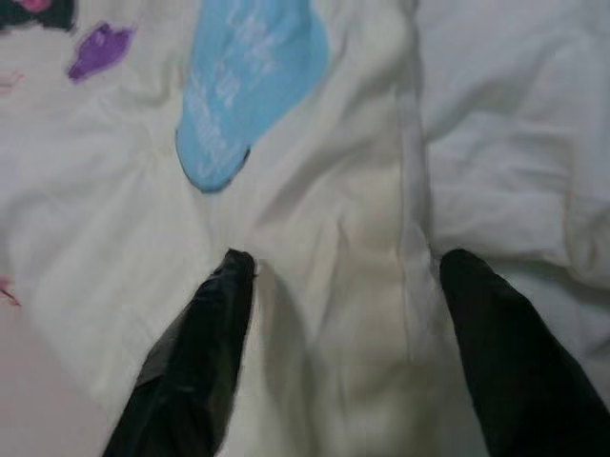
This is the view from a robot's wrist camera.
How far off is the spot at <97, 28> from whoever took this picture? (in metres) No need to be exact.
0.27
How far does the spot at <352, 391> lie from the point of view of this shot? (in metres) No need to be exact.
0.11
Determine whether the spot at <156, 166> is positioned at a distance of less than 0.09m from the camera.
No
depth from camera for the spot at <540, 195>
(in metres) No need to be exact.
0.11
